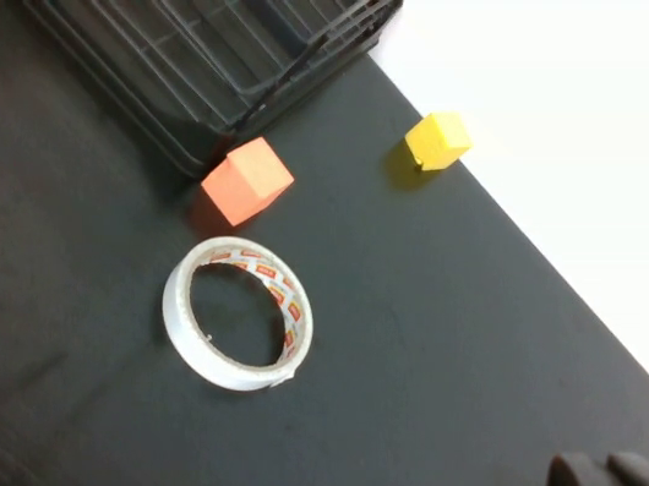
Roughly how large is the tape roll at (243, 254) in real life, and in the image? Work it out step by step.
True size ≈ 9.7 cm
Edges: (182, 259), (295, 372)
Size in the image = √((295 - 182)² + (372 - 259)²) = 160 px
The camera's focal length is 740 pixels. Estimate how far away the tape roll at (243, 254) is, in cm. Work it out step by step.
Depth = focal length × true size / size in the image = 740 × 9.7 / 160 = 44.9 cm
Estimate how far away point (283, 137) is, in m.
0.57
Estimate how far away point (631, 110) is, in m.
0.64
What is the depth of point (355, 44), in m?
0.65
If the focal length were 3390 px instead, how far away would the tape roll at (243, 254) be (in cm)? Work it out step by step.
Depth = focal length × true size / size in the image = 3390 × 9.7 / 160 = 205.5 cm
